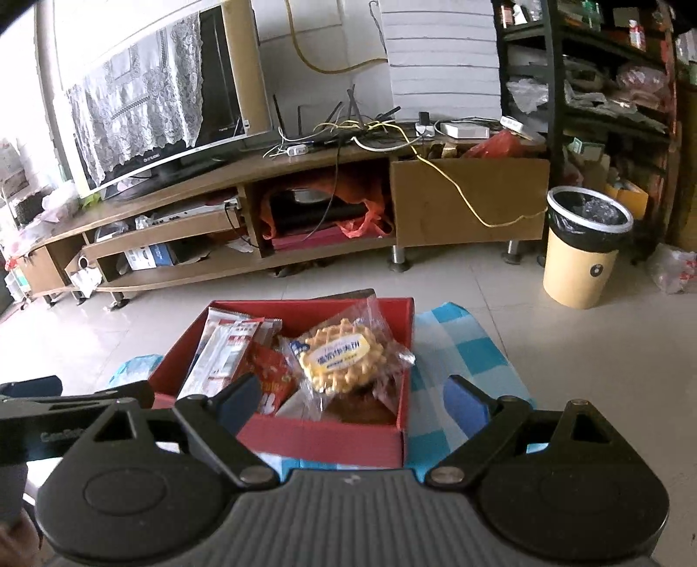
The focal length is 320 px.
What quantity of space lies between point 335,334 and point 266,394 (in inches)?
3.68

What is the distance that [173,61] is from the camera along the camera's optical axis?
69.6cm

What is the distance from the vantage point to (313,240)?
2.927 feet

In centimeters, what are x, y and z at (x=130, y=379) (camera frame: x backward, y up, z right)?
(-40.3, -11.6, -33.5)

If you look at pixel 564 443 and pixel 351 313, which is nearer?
pixel 564 443

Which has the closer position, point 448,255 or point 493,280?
point 493,280

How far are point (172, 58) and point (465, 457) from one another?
1.178 meters

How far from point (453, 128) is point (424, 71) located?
29.1cm

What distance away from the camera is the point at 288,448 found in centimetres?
27.9

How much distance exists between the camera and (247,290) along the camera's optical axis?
1.029m

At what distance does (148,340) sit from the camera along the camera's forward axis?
0.903 m

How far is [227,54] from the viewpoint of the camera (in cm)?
70.9

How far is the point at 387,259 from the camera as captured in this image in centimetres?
104.9

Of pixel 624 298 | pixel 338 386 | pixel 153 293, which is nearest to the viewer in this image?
pixel 338 386

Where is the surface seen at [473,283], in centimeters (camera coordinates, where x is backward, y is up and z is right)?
(-90.1, 5.7, 35.5)

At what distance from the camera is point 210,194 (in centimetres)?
84.8

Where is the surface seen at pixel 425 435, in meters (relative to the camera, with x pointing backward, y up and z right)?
(-0.298, -0.130, 0.074)

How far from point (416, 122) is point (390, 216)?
0.339 metres

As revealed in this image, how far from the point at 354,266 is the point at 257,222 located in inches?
13.53

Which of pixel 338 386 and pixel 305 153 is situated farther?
pixel 305 153

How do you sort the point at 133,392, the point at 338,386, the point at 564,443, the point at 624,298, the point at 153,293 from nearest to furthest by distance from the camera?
the point at 564,443 → the point at 133,392 → the point at 338,386 → the point at 624,298 → the point at 153,293

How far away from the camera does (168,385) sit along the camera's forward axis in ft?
1.098

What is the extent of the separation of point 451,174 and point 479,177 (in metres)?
0.071
